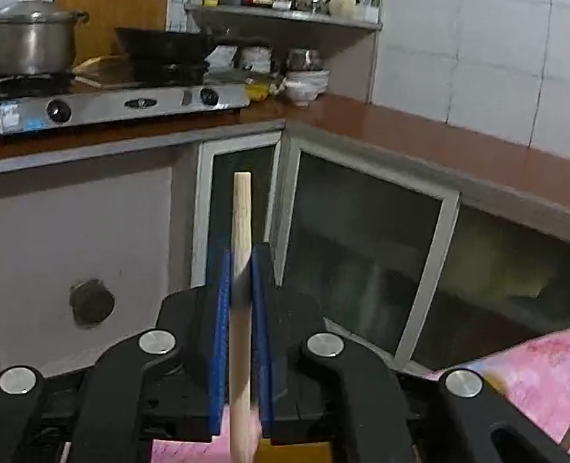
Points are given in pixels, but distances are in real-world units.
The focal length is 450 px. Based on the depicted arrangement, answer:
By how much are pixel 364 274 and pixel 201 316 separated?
1.223 meters

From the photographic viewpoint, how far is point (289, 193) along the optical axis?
4.415ft

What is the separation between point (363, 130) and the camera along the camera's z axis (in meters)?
1.258

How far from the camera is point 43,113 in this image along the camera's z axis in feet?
2.609

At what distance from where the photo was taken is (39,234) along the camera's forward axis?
0.890m

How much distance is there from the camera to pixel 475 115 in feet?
4.761

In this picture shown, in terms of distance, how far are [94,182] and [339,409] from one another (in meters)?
0.997

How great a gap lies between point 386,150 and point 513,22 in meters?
0.729

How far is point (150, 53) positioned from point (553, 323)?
4.163 feet

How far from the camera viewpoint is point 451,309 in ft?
3.699

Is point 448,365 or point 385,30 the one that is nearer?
point 448,365

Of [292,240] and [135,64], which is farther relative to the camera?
[292,240]

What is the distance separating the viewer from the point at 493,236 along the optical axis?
100.1 centimetres

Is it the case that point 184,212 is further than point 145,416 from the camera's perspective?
Yes

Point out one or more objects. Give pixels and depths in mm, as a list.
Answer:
- gas stove (110, 107): 913 mm
- pot (30, 42): 808 mm

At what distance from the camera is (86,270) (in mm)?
1039

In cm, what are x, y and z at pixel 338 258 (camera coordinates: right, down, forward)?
(16.1, 8.3, 133.3)

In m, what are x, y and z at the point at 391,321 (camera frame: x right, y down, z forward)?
(0.305, 0.264, 1.242)
